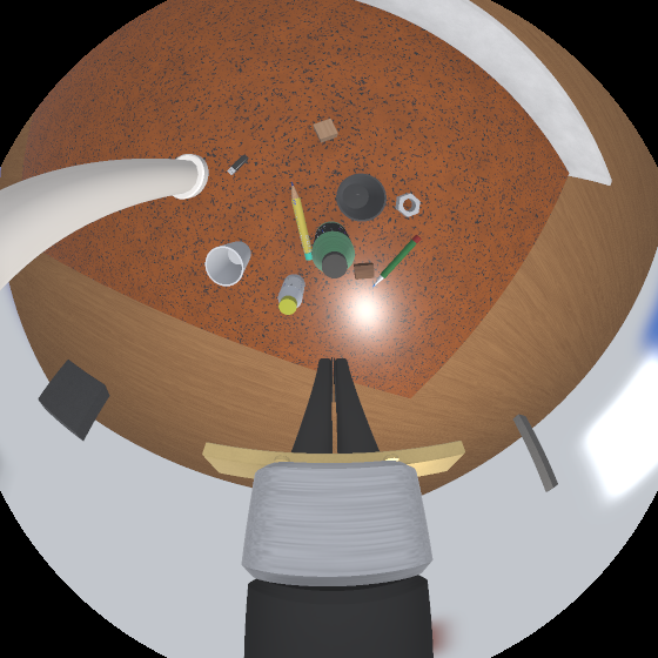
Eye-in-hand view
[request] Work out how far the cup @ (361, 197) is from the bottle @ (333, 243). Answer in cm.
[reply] Around 15.5 cm
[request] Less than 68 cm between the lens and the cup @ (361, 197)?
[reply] Yes
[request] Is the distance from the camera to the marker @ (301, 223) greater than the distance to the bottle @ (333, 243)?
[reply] Yes
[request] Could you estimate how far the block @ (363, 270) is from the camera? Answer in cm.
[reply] Around 42.0 cm
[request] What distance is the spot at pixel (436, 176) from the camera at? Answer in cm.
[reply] Around 32.2 cm
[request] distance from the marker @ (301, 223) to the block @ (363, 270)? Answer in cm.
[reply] Around 14.5 cm
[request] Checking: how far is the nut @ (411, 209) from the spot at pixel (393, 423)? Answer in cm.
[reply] Around 200.6 cm
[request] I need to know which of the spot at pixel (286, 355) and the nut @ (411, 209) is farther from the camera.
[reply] The spot at pixel (286, 355)
